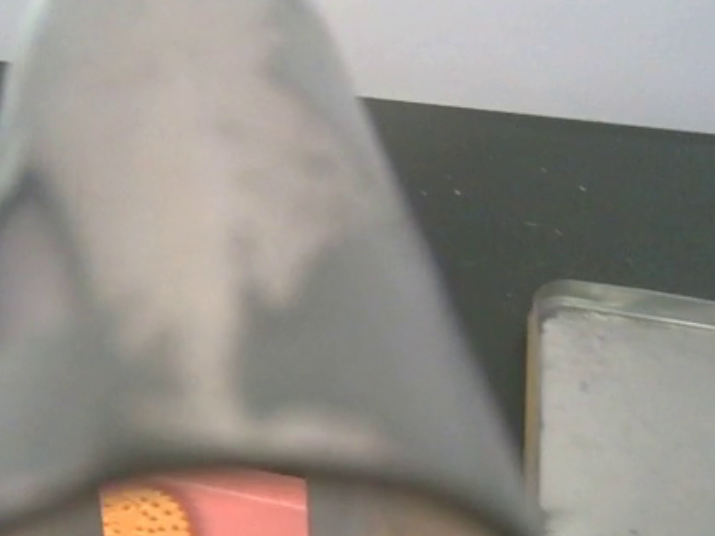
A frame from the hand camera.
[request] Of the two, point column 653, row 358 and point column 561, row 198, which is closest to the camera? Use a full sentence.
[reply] Of point column 653, row 358 and point column 561, row 198, the one in front from the camera's view is point column 653, row 358.
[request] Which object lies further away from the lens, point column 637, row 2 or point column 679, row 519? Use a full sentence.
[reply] Looking at point column 637, row 2 and point column 679, row 519, the one further back is point column 637, row 2.
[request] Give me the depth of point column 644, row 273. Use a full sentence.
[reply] Along the camera's viewing axis, point column 644, row 273 is 0.42 meters out.
